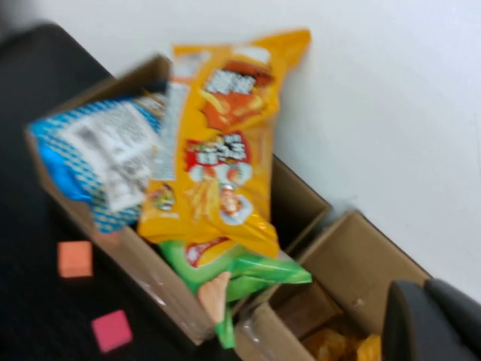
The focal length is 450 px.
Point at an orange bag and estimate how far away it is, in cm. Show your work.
Pixel: (209, 189)
Edges: (208, 242), (237, 45)
Span in the image = √((237 - 208)² + (242 - 45)²) = 199 px
Physical span ≈ 19.9 cm
Distance from the camera = focal length × physical span / span in the image = 450 × 19.9 / 199 = 45.0 cm
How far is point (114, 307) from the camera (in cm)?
60.1
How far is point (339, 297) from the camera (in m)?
0.68
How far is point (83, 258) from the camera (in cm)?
59.5
